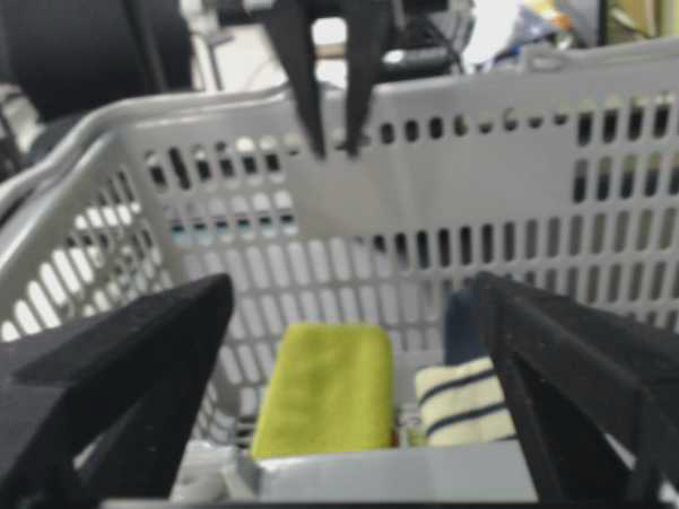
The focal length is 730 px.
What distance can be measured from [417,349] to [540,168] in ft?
0.49

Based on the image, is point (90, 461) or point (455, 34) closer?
point (90, 461)

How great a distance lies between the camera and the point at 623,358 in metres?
0.09

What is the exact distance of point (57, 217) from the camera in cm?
38.0

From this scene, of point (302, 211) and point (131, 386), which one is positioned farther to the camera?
point (302, 211)

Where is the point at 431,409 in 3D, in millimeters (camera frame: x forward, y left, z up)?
(354, -44, -75)

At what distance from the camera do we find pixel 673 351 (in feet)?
0.32

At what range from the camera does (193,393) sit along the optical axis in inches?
5.22

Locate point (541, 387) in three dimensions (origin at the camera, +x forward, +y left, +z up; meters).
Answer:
(0.129, -0.035, -0.023)

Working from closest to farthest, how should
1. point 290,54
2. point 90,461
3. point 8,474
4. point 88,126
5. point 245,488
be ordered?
point 8,474, point 90,461, point 245,488, point 290,54, point 88,126

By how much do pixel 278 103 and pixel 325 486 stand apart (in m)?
0.29

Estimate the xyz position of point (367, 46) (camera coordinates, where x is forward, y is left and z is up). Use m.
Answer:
(0.314, -0.012, 0.089)

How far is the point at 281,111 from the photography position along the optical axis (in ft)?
1.46

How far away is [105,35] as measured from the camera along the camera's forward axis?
59.49 inches

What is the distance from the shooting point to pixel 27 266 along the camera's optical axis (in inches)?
13.59

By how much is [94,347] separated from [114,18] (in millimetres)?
1549

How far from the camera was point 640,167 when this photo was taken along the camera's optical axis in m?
0.45

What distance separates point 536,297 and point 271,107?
0.34m

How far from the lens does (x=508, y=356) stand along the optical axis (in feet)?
0.44

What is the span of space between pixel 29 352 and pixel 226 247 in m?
0.41

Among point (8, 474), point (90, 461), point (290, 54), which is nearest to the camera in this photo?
point (8, 474)

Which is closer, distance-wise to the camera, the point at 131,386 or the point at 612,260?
the point at 131,386
